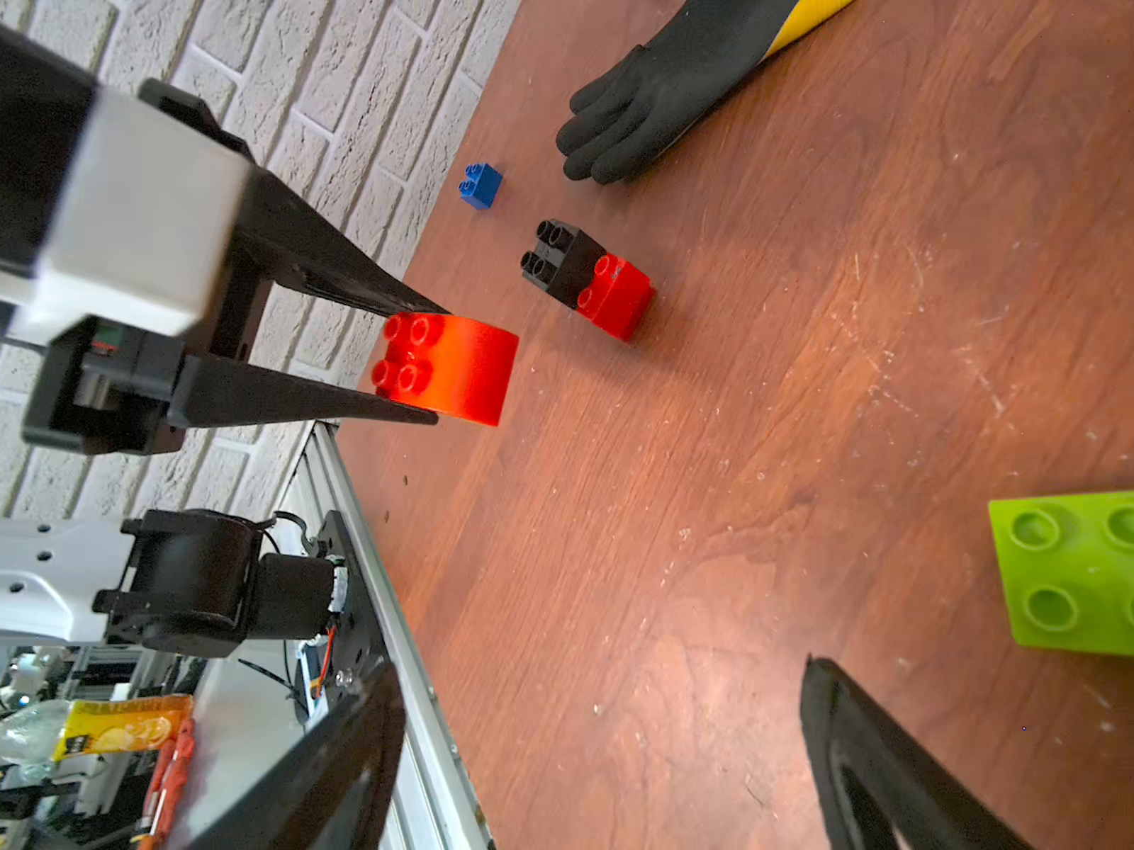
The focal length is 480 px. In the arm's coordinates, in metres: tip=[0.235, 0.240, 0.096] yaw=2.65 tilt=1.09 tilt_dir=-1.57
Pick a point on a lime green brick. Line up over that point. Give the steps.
Lime green brick: pixel (1104, 582)
Where the gripper would land: (791, 677)
Offset right in the picture ~ 0.080 m
Offset up in the picture ~ 0.020 m
Picture right, in the arm's axes = (cos(yaw), sin(yaw)) = (cos(2.65), sin(2.65)) = (-0.882, 0.472)
Picture up, in the arm's axes = (-sin(yaw), cos(yaw)) = (-0.472, -0.882)
Move = offset right * picture right + offset up * picture up = 0.080 * (-0.882, 0.472) + 0.020 * (-0.472, -0.882) = (-0.080, 0.020) m
Goal = tip + move = (0.235, 0.240) + (-0.080, 0.020) = (0.155, 0.260) m
Length of the move = sqrt((-0.080)**2 + 0.020**2) = 0.082 m
Lined up to begin with (within 0.02 m)? 0.082 >= 0.02, so no
